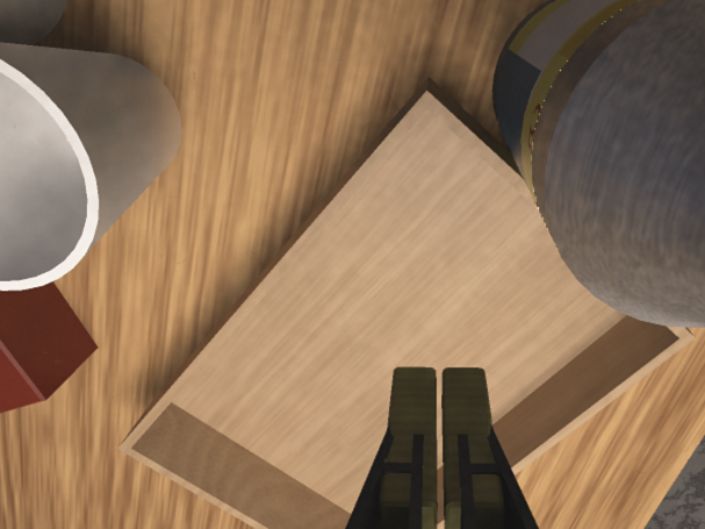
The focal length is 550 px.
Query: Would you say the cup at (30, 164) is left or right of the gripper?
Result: Left
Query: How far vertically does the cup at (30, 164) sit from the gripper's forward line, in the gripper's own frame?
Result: Up: 1.4 cm
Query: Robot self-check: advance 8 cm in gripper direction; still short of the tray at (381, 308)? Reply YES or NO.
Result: YES
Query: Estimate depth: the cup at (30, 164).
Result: 19.9 cm
